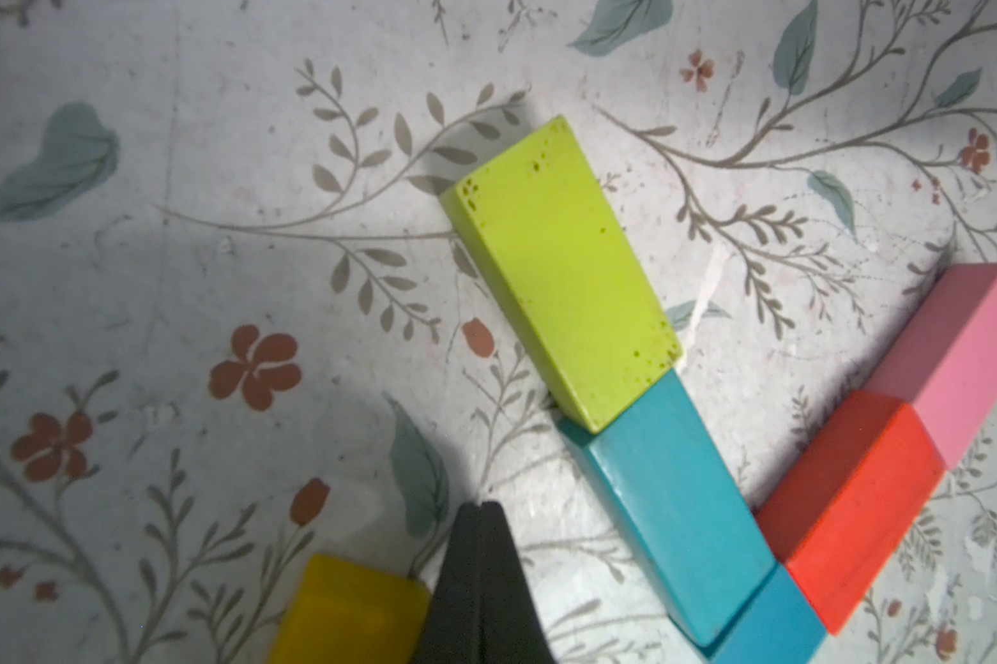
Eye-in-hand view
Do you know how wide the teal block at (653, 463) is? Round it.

3 cm

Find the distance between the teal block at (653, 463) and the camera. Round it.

10 cm

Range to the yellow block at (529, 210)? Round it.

9 cm

